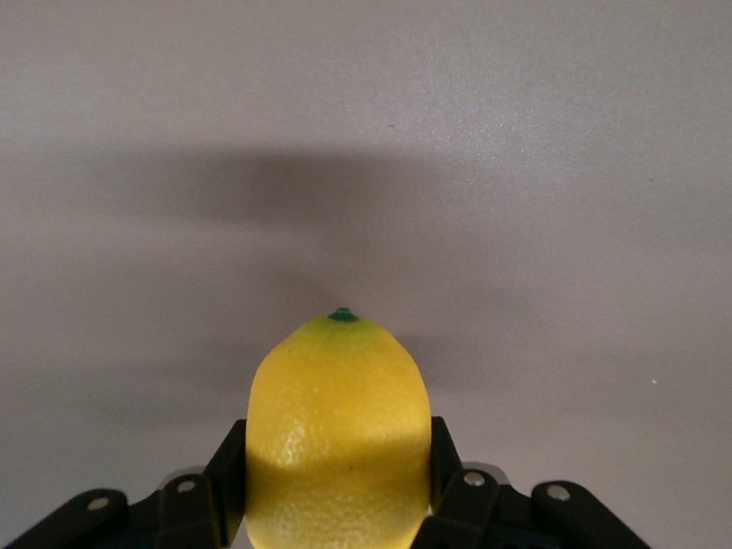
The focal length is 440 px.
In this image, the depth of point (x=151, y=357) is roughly 21.1 cm.
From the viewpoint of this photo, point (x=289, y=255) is 19.6 cm away.
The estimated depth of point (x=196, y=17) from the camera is 17.1 cm.
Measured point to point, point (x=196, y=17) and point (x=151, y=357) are 15.0 cm apart.
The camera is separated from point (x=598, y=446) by 21.8 cm.
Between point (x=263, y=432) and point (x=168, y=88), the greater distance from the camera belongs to point (x=168, y=88).
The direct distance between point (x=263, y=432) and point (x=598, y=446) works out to 17.7 cm.
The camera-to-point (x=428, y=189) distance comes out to 18.7 cm.
